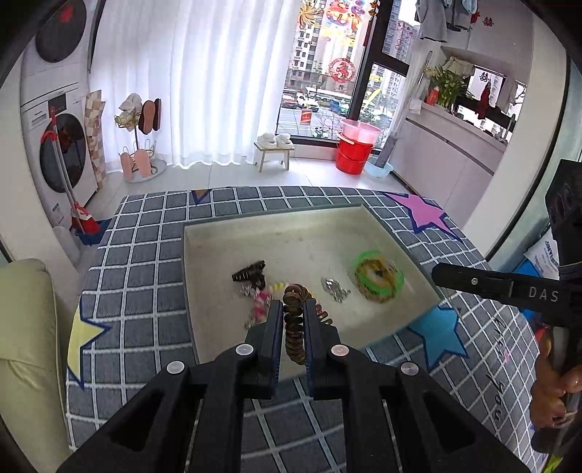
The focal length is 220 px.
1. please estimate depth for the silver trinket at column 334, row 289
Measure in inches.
I'd estimate 10.3 in.
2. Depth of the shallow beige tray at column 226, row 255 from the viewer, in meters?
0.280 m.
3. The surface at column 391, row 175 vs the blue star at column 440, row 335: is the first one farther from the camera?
yes
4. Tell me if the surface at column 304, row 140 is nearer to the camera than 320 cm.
yes
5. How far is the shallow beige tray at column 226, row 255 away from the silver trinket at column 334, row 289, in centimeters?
My estimate is 14.2 cm.
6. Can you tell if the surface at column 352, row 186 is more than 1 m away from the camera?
yes
